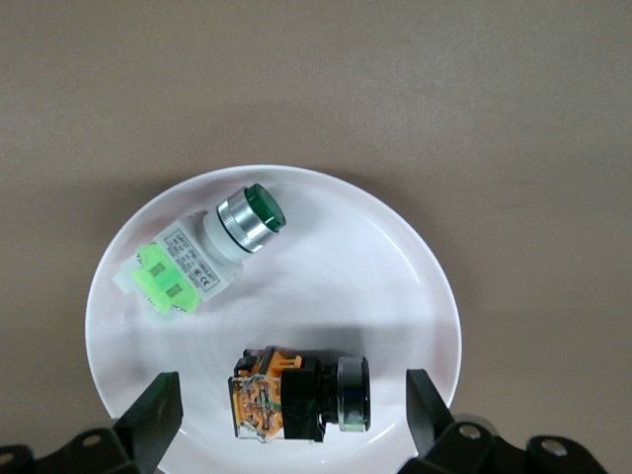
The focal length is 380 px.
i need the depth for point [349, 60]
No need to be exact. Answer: 7 inches
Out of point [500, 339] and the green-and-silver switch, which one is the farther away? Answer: point [500, 339]
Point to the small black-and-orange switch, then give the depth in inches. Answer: [301, 396], 7 inches
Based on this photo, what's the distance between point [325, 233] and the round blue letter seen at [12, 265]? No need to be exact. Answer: no round blue letter in this image
